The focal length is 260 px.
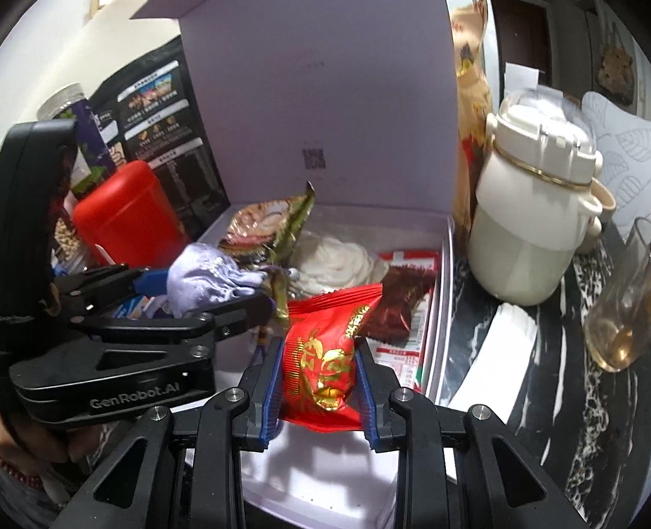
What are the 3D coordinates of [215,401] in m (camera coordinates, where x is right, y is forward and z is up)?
(-0.035, 0.069, -0.043)

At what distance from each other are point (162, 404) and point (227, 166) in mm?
227

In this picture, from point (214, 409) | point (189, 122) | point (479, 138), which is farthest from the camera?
point (189, 122)

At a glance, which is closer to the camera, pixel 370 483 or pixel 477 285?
pixel 370 483

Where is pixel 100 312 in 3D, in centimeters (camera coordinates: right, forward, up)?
(-12.9, 10.7, -2.6)

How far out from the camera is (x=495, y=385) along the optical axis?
0.127 m

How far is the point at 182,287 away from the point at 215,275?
0.080 ft

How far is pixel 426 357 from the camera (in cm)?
13.9

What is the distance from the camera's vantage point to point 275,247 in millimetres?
165

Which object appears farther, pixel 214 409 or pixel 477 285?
pixel 477 285

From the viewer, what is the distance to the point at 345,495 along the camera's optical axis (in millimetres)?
112

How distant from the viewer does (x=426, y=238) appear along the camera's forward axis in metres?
0.211

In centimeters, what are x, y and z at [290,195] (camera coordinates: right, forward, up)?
(-3.2, 23.6, 6.4)

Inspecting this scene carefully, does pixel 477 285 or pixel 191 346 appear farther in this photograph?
pixel 477 285

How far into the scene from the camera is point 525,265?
0.146 m

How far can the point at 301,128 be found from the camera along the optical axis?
0.613 feet

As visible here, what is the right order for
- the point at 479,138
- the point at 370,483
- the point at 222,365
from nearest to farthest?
1. the point at 370,483
2. the point at 479,138
3. the point at 222,365

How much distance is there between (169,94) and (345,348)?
29.4 centimetres

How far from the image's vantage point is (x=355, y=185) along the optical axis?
206mm

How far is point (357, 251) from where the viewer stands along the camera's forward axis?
0.216 meters

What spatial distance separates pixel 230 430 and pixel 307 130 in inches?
7.82

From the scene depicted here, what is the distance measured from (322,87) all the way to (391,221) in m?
0.122

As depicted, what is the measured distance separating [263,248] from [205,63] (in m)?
0.183
